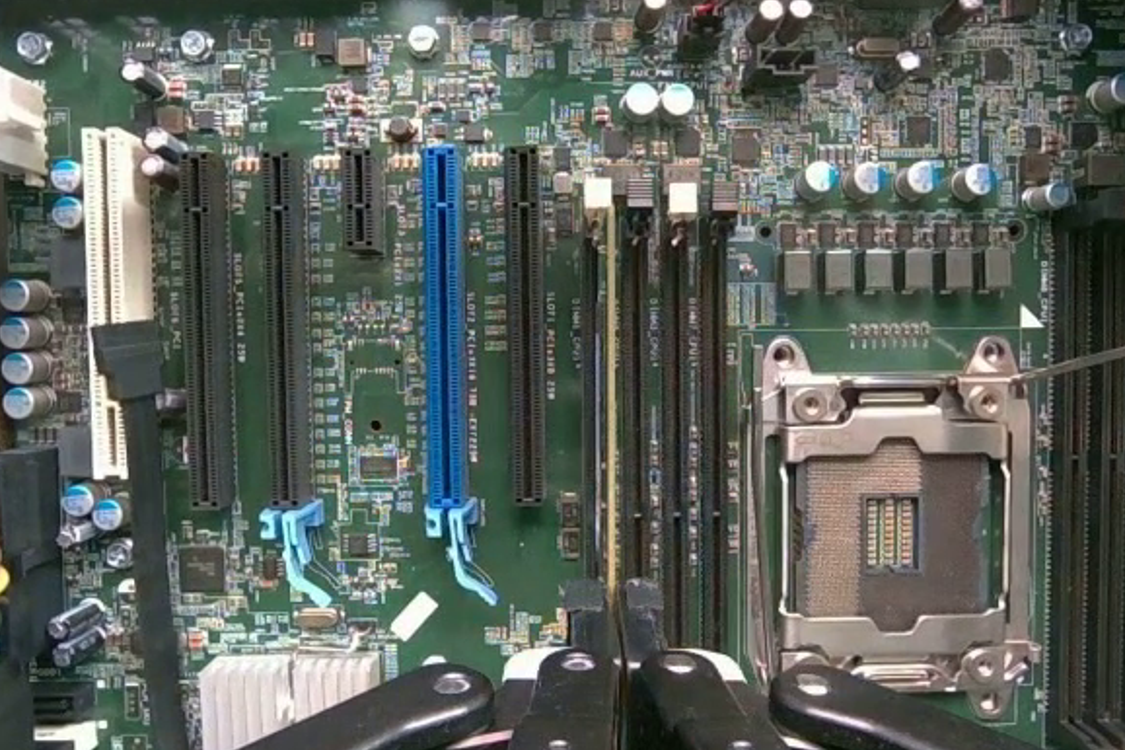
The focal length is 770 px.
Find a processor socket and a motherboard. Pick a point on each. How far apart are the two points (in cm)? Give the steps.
Processor socket: pixel (888, 525), depth ≈ 20.2 cm
Motherboard: pixel (538, 291), depth ≈ 19.9 cm
Offset in the image plane ≈ 11.1 cm
Depth offset = 20.2 - 19.9 = 0.3 cm
Straight-line distance = sqrt(offset in the image plane^2 + depth offset^2) = sqrt(11.1^2 + 0.3^2) = 11.1 cm
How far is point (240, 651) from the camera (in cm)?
20.4
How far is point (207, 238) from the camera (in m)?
0.195
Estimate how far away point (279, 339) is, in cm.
19.9
